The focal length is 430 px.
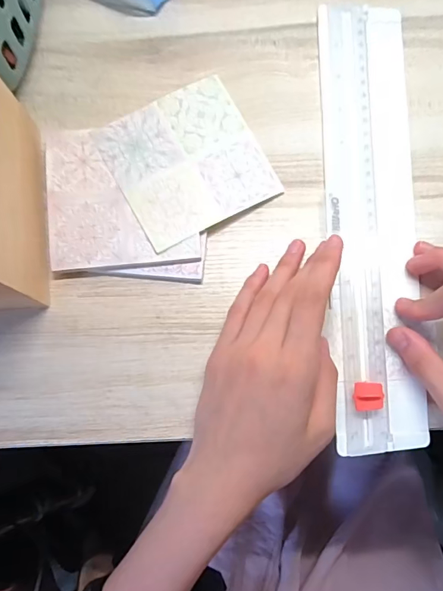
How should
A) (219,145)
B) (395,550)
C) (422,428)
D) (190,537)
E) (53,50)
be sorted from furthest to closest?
(395,550) > (53,50) > (219,145) > (422,428) > (190,537)

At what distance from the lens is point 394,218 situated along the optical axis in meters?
0.296

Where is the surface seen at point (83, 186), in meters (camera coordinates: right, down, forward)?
(-0.092, -0.071, 0.316)

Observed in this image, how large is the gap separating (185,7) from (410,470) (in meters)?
0.482

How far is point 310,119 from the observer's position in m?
0.328

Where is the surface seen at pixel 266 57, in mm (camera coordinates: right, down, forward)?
(35, -172, 345)

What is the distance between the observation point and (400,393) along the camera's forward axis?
0.874ft

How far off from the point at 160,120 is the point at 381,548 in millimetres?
440

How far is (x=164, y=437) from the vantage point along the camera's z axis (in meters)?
0.276

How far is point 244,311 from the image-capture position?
0.904 ft

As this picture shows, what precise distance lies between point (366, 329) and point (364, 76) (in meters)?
0.186

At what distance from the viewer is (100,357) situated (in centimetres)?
29.5

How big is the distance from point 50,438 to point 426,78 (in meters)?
0.367

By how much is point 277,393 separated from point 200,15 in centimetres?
29.4

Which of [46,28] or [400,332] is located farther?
[46,28]

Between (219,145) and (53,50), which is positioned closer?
(219,145)

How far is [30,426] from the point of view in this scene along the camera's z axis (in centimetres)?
28.7

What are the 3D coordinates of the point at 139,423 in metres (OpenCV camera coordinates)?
(-0.054, 0.086, 0.280)

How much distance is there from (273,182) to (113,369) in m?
0.169

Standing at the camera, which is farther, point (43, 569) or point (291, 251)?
point (43, 569)

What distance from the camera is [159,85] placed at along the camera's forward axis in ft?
1.129

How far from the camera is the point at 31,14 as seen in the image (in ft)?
1.112

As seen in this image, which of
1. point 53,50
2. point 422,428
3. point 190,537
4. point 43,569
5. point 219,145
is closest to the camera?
point 190,537
